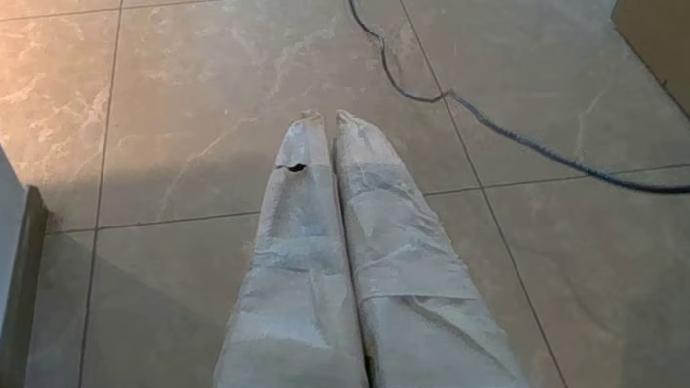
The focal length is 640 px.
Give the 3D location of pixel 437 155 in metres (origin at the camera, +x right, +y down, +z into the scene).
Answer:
(0.147, -0.065, 1.088)

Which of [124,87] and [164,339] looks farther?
[124,87]

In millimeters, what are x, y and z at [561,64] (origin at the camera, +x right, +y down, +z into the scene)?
(404, -247, 1261)

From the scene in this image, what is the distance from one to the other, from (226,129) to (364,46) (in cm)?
34.9

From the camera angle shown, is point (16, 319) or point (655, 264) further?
point (655, 264)

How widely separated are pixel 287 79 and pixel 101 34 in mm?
420

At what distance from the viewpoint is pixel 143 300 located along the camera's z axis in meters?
0.88

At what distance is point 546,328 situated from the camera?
34.91 inches

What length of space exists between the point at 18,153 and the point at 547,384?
0.89 m

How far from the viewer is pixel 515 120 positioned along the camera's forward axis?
3.789ft

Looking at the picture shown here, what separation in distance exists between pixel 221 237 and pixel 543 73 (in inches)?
27.14

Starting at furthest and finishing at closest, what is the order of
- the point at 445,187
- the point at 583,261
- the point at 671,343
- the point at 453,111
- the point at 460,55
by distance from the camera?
1. the point at 460,55
2. the point at 453,111
3. the point at 445,187
4. the point at 583,261
5. the point at 671,343

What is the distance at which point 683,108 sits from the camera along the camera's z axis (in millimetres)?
1168

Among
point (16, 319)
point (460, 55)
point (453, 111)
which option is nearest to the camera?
point (16, 319)

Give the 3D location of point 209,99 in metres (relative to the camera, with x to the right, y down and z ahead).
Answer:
(-0.253, -0.173, 1.156)

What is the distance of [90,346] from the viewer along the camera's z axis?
828mm

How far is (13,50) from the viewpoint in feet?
4.05

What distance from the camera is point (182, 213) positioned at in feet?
3.22

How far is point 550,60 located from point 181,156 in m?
0.72

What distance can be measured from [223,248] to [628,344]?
21.96 inches

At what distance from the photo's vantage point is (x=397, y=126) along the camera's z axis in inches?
44.62

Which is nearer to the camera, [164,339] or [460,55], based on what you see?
[164,339]

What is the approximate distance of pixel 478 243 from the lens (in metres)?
0.97
